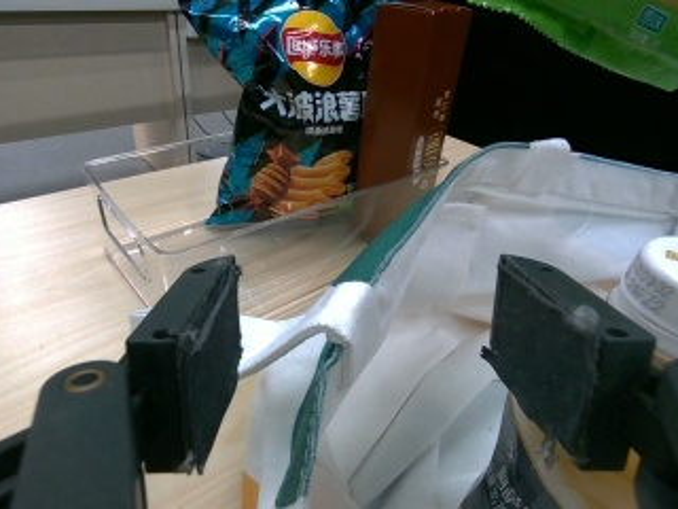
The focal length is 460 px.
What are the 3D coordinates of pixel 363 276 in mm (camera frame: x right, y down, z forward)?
(8, 7, 152)

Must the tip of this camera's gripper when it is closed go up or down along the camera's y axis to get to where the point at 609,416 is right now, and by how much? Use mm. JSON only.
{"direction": "down", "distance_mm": 18}

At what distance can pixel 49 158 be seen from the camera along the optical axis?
79.12 inches

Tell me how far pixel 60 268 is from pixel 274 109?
20.7 centimetres

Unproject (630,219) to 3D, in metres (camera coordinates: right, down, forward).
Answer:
(0.176, -0.021, 0.279)

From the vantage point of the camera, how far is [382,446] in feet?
0.798

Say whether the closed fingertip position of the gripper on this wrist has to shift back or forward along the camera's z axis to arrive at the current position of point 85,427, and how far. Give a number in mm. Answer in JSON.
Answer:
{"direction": "back", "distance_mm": 57}

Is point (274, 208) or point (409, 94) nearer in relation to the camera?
point (409, 94)

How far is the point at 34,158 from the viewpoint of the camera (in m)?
1.999

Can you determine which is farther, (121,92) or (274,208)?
(121,92)

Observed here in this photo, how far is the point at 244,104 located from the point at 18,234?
0.228 m

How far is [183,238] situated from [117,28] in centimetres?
130.7

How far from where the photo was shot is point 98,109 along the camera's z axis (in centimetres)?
145.0

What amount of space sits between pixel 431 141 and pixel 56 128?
4.729 ft

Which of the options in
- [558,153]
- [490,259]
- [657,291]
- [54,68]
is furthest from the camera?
[54,68]

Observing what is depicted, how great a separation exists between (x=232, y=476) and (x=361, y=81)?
0.293 metres

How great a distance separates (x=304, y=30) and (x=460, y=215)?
0.189 m

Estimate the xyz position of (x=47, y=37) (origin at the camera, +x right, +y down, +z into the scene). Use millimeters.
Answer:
(-830, -620, 1278)

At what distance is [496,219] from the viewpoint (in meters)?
0.262

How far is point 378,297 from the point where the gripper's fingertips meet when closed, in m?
0.039

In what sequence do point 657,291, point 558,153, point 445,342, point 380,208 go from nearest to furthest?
1. point 657,291
2. point 558,153
3. point 445,342
4. point 380,208

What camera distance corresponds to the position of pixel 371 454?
9.42 inches

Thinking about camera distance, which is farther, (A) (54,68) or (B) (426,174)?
(A) (54,68)

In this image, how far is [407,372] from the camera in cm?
28.6

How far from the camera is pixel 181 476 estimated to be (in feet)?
0.732

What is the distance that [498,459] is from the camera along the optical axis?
6.22 inches

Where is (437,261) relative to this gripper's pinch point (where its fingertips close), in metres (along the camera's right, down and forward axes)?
(0.048, -0.002, 0.149)
